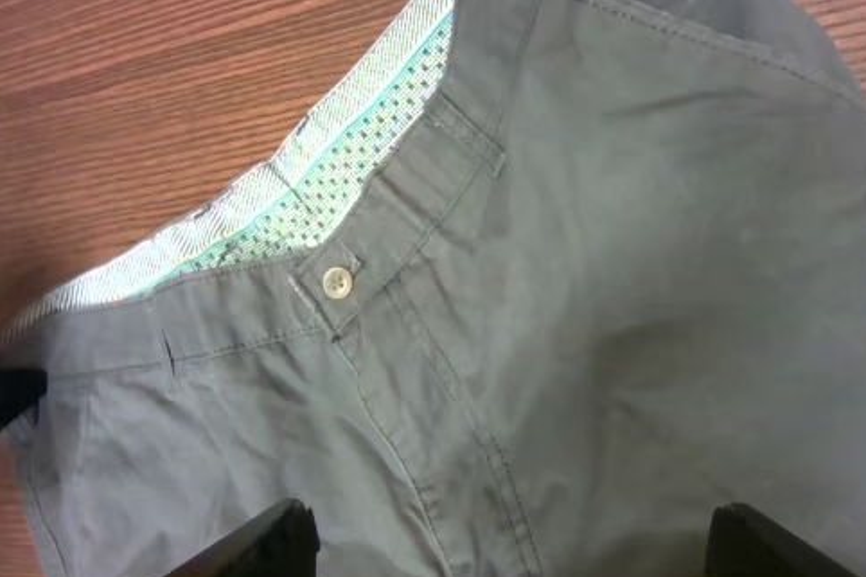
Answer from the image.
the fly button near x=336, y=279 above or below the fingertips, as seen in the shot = above
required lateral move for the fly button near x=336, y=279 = left
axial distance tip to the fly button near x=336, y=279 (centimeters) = 18.5
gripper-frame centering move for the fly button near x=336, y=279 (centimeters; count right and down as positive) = (-8.3, 2.6)
